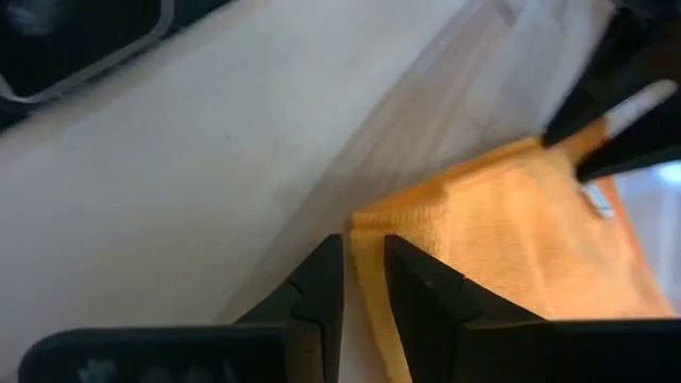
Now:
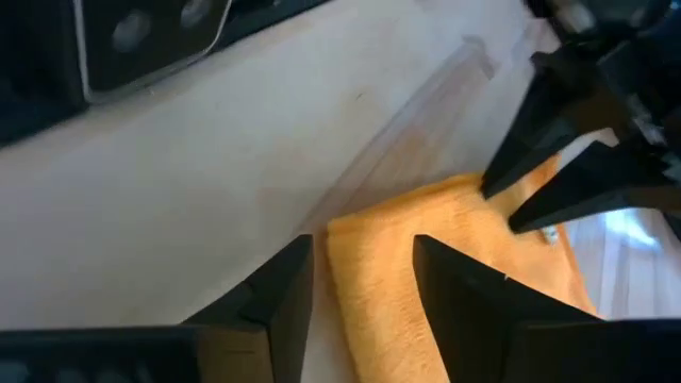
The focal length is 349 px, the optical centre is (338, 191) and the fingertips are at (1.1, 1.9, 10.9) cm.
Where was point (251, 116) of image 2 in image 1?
[226, 102]
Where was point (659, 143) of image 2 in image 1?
out of view
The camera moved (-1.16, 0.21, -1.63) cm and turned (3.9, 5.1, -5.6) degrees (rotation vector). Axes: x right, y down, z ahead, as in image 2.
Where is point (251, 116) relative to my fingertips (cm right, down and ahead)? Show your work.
Match in image 1: (226, 102)
Lens distortion: small
Corrected for the turn = (226, 102) rotated by (-3.9, -5.1, 5.6) degrees = (201, 112)
Parallax in x = 201 - 251 = -50 px
Pixels from centre = 201 - 338 = -137 px
Depth = (focal length * move right - pixels from centre * move ahead) / parallax = (349 * (-1.16) - (-137) * (-1.63)) / (-50) = (-404.84 - 223.31) / (-50) = -628.15 / (-50) = 12.6 cm
Right of the camera = (x - centre x) * depth / focal length = (251 - 338) * 12.6 / 349 = -3.1 cm
Down from the camera = (y - centre y) * depth / focal length = (116 - 191) * 12.6 / 349 = -2.7 cm
From the fingertips = (right, down, depth) - fingertips = (-3.1, -2.7, 12.6) - (1.1, 1.9, 10.9) = (-4.2, -4.6, 1.7) cm
Would the fingertips close on that exact spot? no
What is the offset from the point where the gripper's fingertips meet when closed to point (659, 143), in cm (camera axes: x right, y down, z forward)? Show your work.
Match in image 1: out of view, so can't triangulate
Depth ~ 16.3 cm
Right of the camera ~ 15.2 cm
Down from the camera ~ -2.3 cm
From the fingertips = (right, down, depth) - fingertips = (15.2, -2.3, 16.3) - (1.1, 1.9, 10.9) = (14.1, -4.2, 5.4) cm
Would the fingertips close on that exact spot? no
